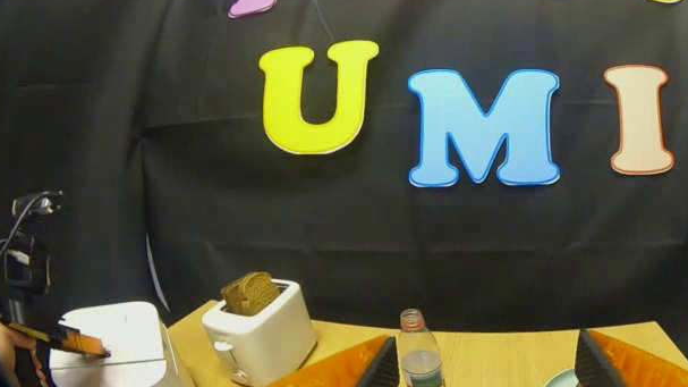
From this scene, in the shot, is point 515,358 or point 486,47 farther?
point 486,47

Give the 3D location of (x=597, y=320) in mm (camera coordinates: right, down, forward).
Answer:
(573, 363, 667)

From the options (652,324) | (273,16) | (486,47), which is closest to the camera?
(652,324)

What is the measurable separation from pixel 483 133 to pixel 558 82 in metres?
0.224

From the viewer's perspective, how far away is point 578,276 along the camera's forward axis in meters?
0.683

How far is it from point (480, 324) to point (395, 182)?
43.4 centimetres

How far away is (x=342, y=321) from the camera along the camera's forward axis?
909mm

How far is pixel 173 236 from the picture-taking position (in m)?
1.037

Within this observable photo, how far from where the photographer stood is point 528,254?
0.726 m

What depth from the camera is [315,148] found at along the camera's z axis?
0.882 meters

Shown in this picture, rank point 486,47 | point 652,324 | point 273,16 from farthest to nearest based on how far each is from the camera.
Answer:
point 273,16, point 486,47, point 652,324

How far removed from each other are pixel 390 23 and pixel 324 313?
0.841 m

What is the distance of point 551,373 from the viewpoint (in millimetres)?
478

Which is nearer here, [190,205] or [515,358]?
[515,358]

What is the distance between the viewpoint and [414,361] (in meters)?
0.439

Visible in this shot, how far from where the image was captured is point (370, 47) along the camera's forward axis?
82.3cm

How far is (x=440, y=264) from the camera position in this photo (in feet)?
2.632

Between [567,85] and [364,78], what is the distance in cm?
47.5

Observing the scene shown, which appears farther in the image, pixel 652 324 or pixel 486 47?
pixel 486 47

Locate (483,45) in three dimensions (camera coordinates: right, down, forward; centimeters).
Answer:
(29.6, -39.0, 73.4)

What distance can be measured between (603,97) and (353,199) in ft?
2.118

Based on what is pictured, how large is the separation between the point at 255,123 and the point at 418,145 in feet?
1.444

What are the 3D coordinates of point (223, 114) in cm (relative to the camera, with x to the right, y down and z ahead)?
(-35.4, -23.7, 97.2)
